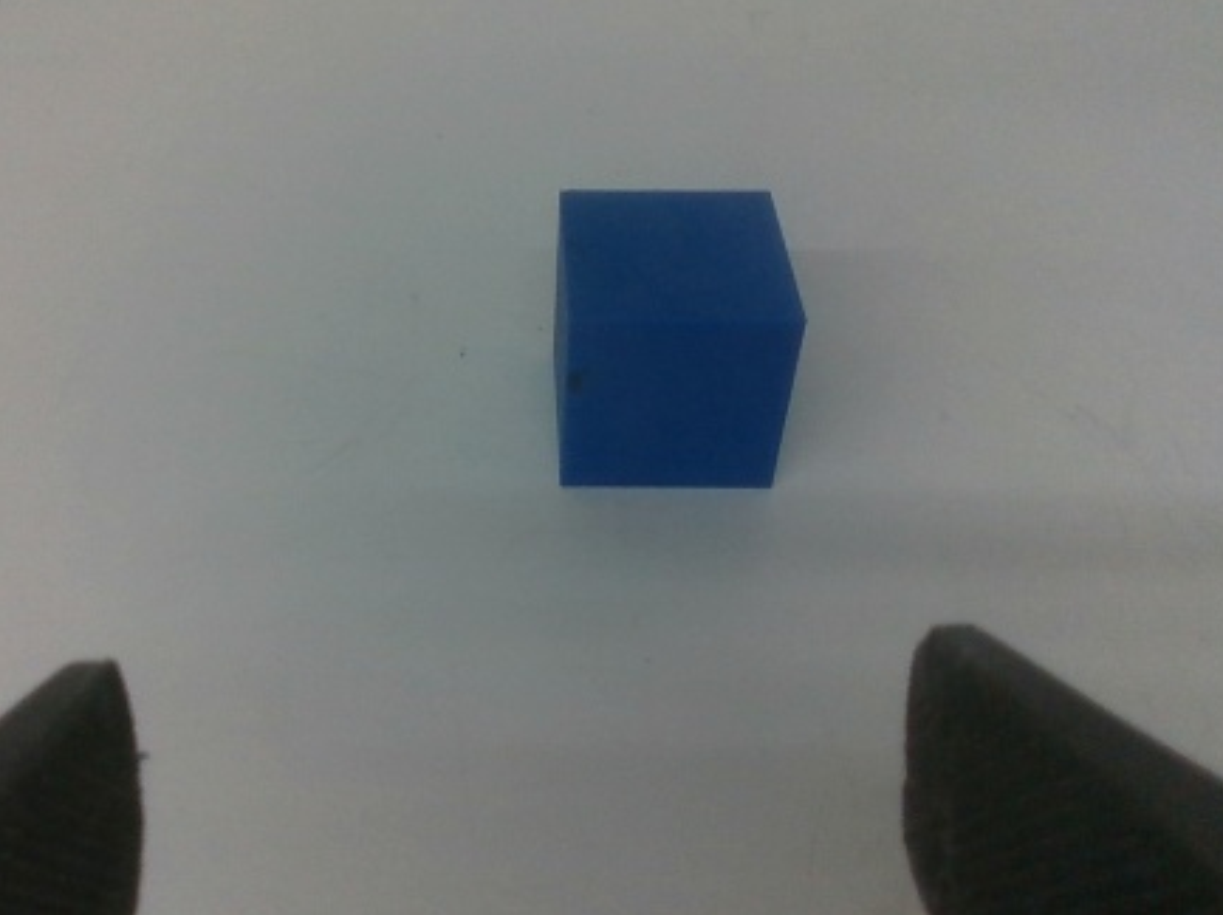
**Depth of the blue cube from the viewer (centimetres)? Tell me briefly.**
25.7 centimeters from the camera.

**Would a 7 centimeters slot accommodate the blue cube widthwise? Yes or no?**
yes

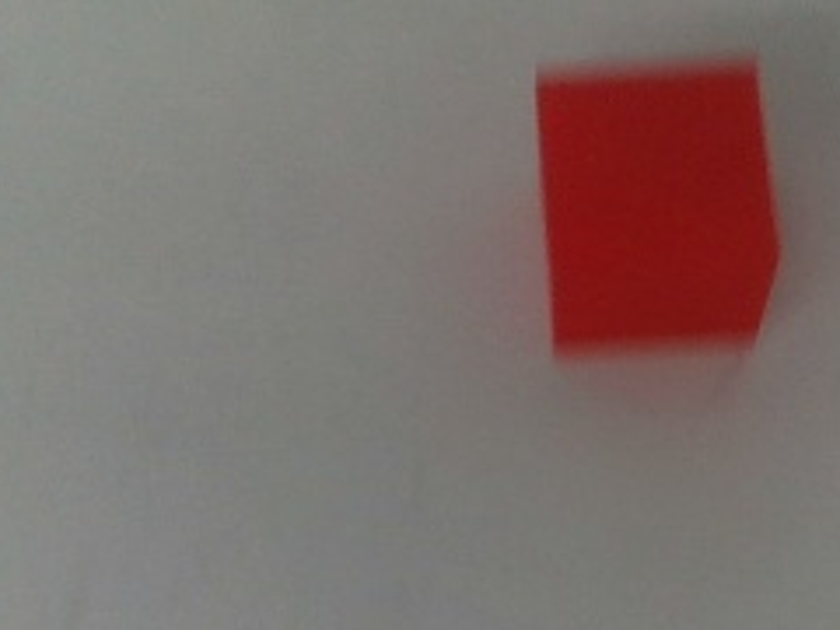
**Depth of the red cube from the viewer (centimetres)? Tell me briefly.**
33.7 centimeters from the camera.

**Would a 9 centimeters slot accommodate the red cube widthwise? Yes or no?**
yes

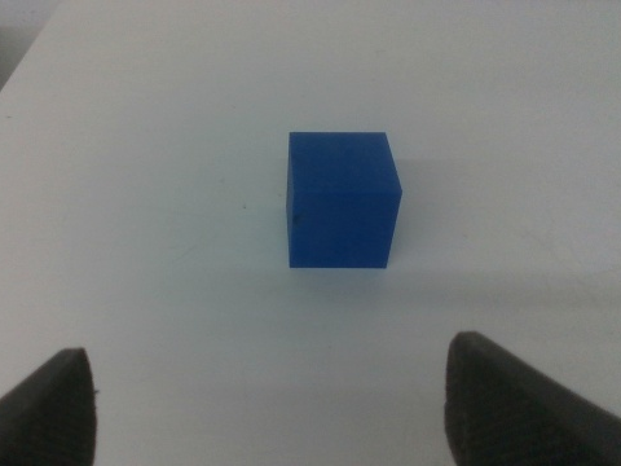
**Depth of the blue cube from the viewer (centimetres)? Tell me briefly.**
25.7 centimeters from the camera.

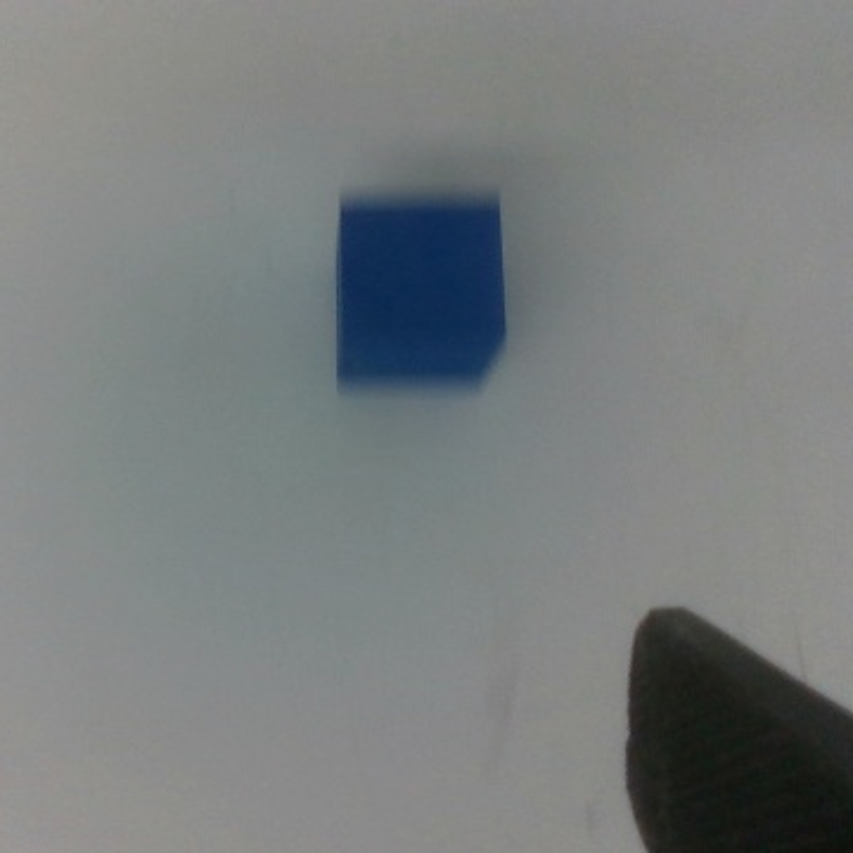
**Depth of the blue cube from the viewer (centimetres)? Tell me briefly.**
30.4 centimeters from the camera.

